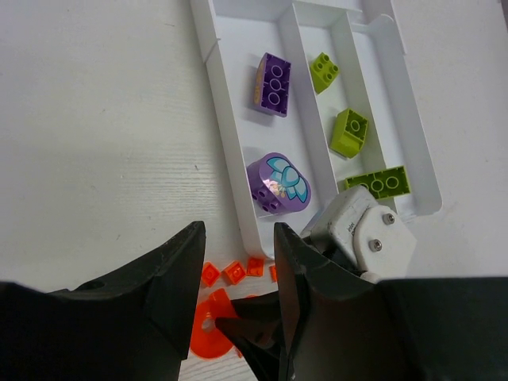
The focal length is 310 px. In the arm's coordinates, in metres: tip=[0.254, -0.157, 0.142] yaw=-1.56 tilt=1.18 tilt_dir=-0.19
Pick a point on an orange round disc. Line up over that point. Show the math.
Orange round disc: pixel (209, 343)
Spot straight below the gripper: (182, 249)
Offset right in the image ≈ 0.022 m
Offset up in the image ≈ -0.077 m
Image right, in the arm's axes = (cos(yaw), sin(yaw)) = (cos(-1.56), sin(-1.56)) = (0.011, -1.000)
Image up, in the arm's axes = (-sin(yaw), cos(yaw)) = (1.000, 0.011)
Move = offset right × image right + offset up × image up = 0.022 × (0.011, -1.000) + (-0.077) × (1.000, 0.011) = (-0.077, -0.023) m
Goal = tip + move = (0.254, -0.157) + (-0.077, -0.023) = (0.177, -0.180) m
Distance to move = √((-0.077)² + (-0.023)²) = 0.080 m
Lined up to begin with (within 0.02 m)? 0.080 ≥ 0.02, so no
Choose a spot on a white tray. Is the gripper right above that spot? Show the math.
White tray: pixel (236, 29)
Spot straight below the gripper: (182, 249)
Offset right in the image ≈ 0.045 m
Offset up in the image ≈ 0.236 m
Image right, in the arm's axes = (cos(yaw), sin(yaw)) = (cos(-1.56), sin(-1.56)) = (0.011, -1.000)
Image up, in the arm's axes = (-sin(yaw), cos(yaw)) = (1.000, 0.011)
Move = offset right × image right + offset up × image up = 0.045 × (0.011, -1.000) + 0.236 × (1.000, 0.011) = (0.236, -0.042) m
Goal = tip + move = (0.254, -0.157) + (0.236, -0.042) = (0.490, -0.199) m
Distance to move = √(0.236² + (-0.042)²) = 0.240 m
Lined up (within 0.02 m)? 0.240 ≥ 0.02, so no
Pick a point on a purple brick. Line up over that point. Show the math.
Purple brick: pixel (274, 71)
Spot straight below the gripper: (182, 249)
Offset right in the image ≈ 0.083 m
Offset up in the image ≈ 0.186 m
Image right, in the arm's axes = (cos(yaw), sin(yaw)) = (cos(-1.56), sin(-1.56)) = (0.011, -1.000)
Image up, in the arm's axes = (-sin(yaw), cos(yaw)) = (1.000, 0.011)
Move = offset right × image right + offset up × image up = 0.083 × (0.011, -1.000) + 0.186 × (1.000, 0.011) = (0.187, -0.081) m
Goal = tip + move = (0.254, -0.157) + (0.187, -0.081) = (0.441, -0.238) m
Distance to move = √(0.187² + (-0.081)²) = 0.204 m
Lined up to begin with (within 0.02 m)? 0.204 ≥ 0.02, so no
